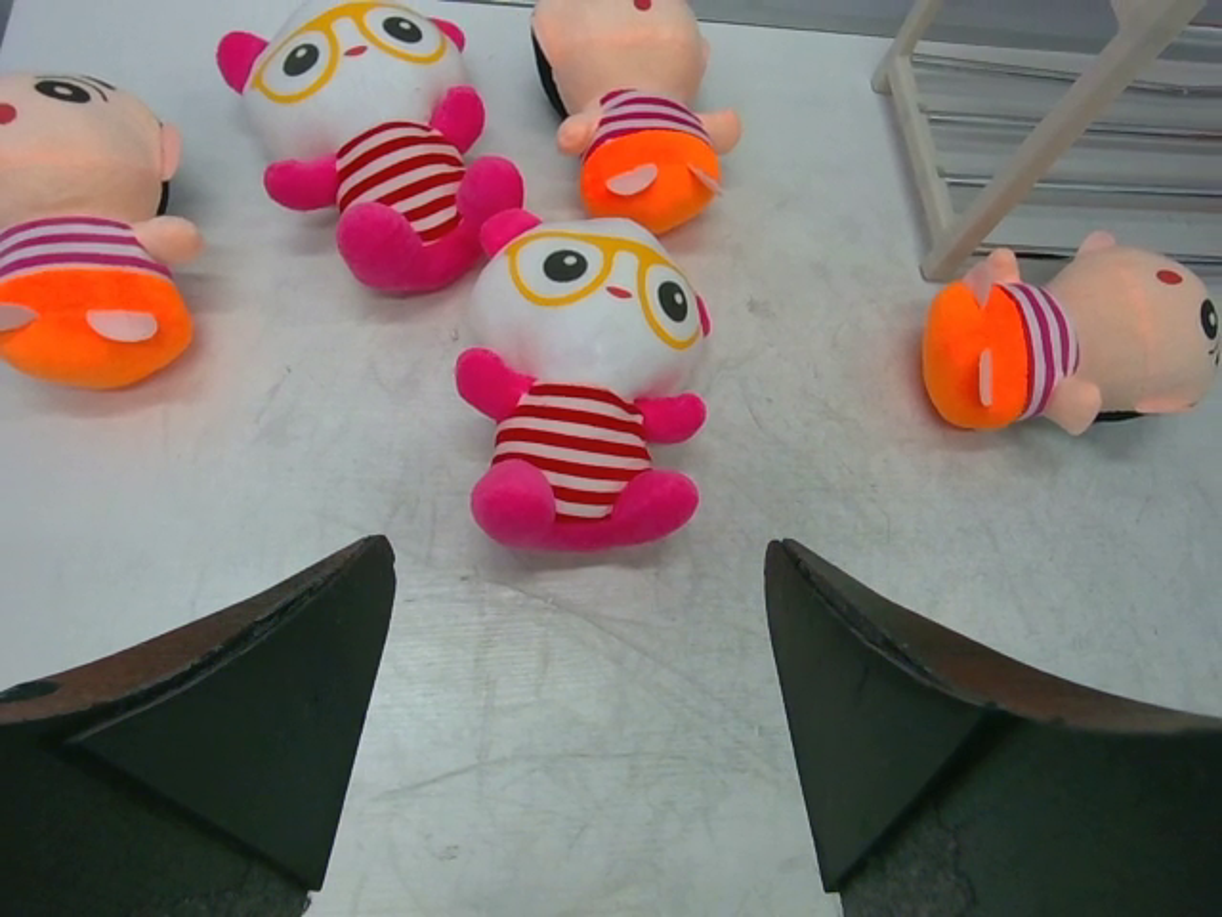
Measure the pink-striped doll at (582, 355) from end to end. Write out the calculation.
Real size ≈ 16.9 cm
Opposite edges: (574, 549), (589, 220)
Size in the image = √((589 - 574)² + (549 - 220)²) = 329 px
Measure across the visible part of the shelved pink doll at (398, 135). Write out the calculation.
Real size ≈ 13.2 cm
Opposite edges: (266, 189), (480, 102)
Size in the image = √((480 - 266)² + (189 - 102)²) = 231 px
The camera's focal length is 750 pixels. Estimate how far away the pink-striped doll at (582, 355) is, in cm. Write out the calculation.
Distance = focal length × real size / size in the image = 750 × 16.9 / 329 = 38.5 cm
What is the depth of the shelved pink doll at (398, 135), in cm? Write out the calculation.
Distance = focal length × real size / size in the image = 750 × 13.2 / 231 = 42.9 cm
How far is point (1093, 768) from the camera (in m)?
0.05
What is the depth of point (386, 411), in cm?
42.3
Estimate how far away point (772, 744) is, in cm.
38.6
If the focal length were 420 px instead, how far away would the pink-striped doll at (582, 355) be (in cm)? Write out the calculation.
Distance = focal length × real size / size in the image = 420 × 16.9 / 329 = 21.6 cm
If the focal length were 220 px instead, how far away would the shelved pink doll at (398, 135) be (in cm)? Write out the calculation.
Distance = focal length × real size / size in the image = 220 × 13.2 / 231 = 12.6 cm
